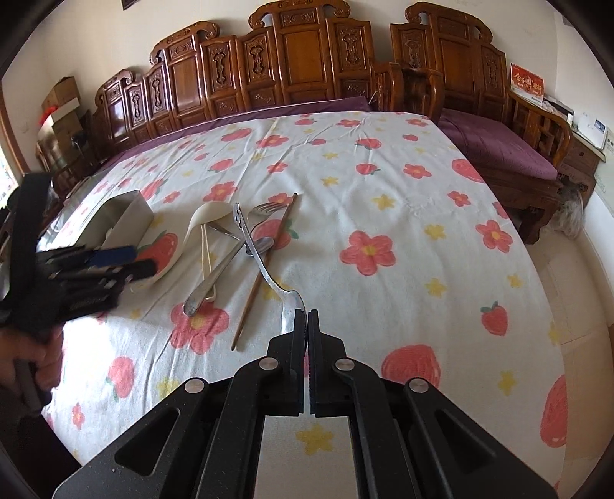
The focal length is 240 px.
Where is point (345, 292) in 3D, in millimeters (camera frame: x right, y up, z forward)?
(35, -29, 206)

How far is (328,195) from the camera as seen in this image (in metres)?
0.29

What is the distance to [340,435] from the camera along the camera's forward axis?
131 mm

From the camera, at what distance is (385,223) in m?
0.25

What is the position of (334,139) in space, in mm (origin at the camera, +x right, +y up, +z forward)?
(54, 230, 410)

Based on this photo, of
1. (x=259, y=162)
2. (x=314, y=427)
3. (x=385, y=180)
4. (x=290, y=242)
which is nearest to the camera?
(x=314, y=427)

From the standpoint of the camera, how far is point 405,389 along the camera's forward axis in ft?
0.21

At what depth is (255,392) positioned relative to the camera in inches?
2.58

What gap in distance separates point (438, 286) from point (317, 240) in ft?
0.43

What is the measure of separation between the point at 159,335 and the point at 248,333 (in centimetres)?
9.9

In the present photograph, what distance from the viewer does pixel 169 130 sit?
1165 millimetres

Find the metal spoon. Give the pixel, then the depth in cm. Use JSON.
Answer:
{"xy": [266, 274], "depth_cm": 22.4}

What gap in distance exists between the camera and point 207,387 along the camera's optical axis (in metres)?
0.06

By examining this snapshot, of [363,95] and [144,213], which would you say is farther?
[363,95]

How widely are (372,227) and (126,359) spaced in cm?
30.7

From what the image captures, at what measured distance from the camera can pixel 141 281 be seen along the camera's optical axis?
244mm

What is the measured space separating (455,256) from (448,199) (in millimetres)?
101

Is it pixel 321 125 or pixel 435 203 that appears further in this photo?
pixel 321 125
